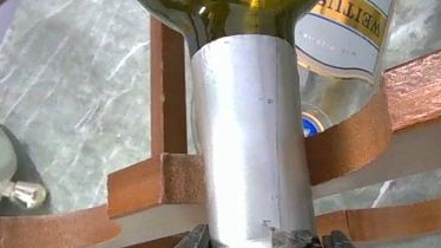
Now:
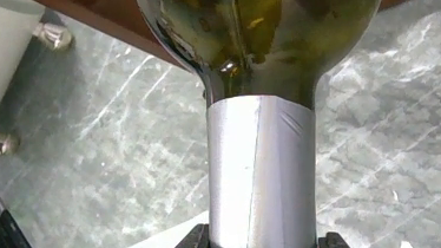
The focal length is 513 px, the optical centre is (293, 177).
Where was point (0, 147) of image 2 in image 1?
out of view
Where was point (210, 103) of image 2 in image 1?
moved
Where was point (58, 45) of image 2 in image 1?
[31, 205]
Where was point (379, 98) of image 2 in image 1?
out of view
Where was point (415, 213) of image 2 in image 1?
out of view
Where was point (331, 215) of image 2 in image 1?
out of view
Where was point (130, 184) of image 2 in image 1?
out of view
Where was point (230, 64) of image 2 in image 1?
moved
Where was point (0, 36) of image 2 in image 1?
out of view
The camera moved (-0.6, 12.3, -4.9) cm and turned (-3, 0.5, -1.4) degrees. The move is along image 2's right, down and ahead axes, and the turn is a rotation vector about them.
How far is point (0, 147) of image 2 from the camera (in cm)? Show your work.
Match in image 1: out of view, so can't triangulate
Estimated depth ≈ 51.9 cm
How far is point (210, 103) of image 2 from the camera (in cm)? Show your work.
Match in image 1: it moved, so can't triangulate
Estimated depth ≈ 13.4 cm
